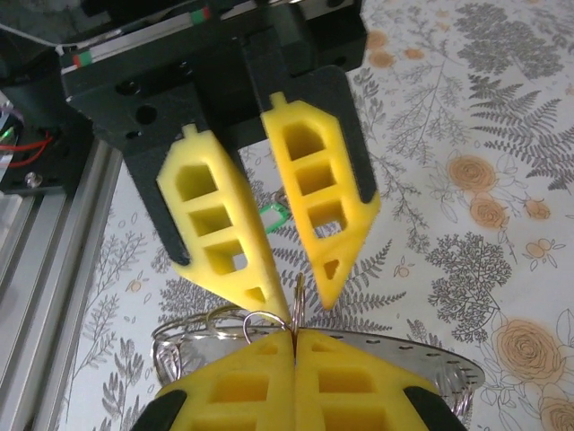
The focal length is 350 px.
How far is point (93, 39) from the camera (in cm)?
9.7
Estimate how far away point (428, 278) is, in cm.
25.7
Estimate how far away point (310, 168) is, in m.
0.101
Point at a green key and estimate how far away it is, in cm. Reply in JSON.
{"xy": [275, 216], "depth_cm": 29.2}
